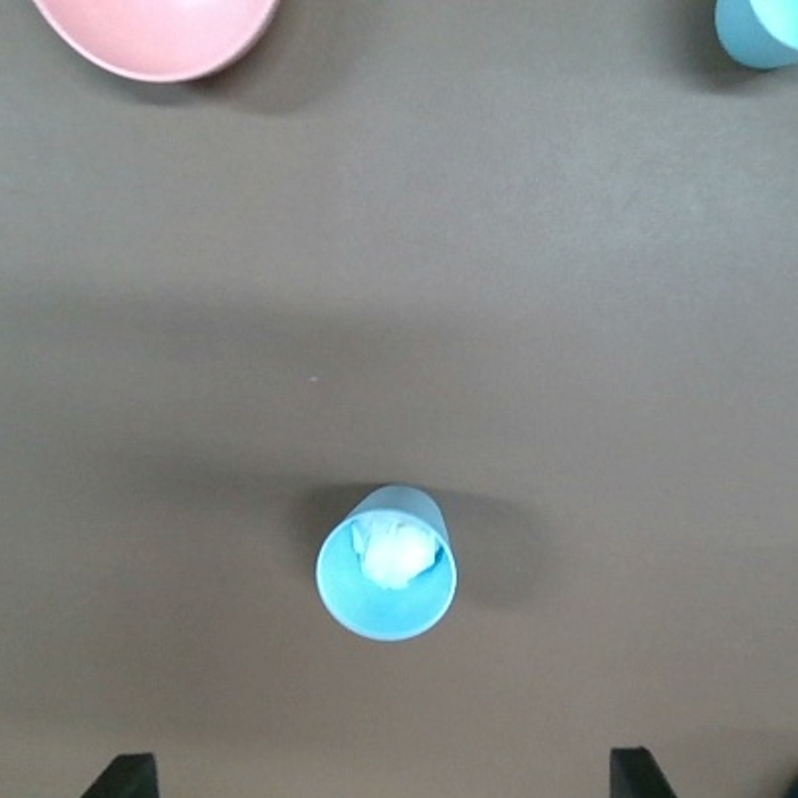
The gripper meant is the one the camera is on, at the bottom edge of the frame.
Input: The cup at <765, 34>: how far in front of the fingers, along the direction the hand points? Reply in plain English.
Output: Along where the gripper points, the separation between its tips and the cup at <765, 34> is 21.6 cm.
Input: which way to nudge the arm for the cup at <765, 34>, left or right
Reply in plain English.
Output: To line up with the cup at <765, 34>, the gripper must shift right.
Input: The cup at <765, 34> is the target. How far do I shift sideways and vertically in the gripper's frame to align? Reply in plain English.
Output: Aligning the claw with the cup at <765, 34> in the end effector's frame takes 16.4 cm right and 24.2 cm up.
